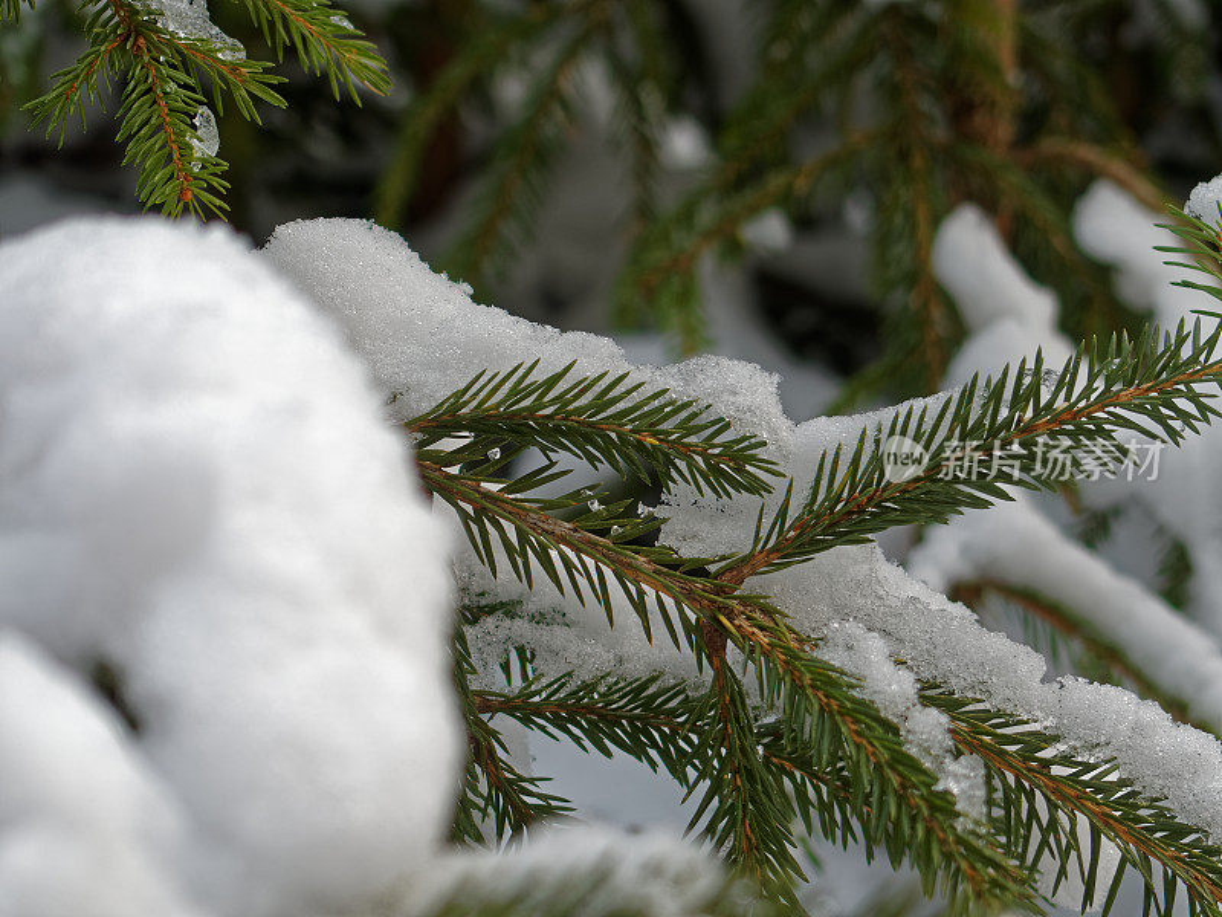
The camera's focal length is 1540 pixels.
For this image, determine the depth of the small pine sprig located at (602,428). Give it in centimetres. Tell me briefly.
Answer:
The small pine sprig located at (602,428) sits about 32.5 cm away.
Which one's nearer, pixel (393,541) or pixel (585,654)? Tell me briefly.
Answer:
Pixel (393,541) is in front.
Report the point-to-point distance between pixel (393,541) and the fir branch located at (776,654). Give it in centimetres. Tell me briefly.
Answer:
The distance is about 8.9 cm.
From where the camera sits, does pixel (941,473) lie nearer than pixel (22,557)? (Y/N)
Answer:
N
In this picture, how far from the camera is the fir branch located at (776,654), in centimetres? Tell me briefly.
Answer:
The camera is 30.0 cm from the fir branch located at (776,654).
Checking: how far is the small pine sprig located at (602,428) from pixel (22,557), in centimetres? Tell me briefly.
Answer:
12.7 cm or so.
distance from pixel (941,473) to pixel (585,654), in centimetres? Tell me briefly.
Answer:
8.8 cm or so.
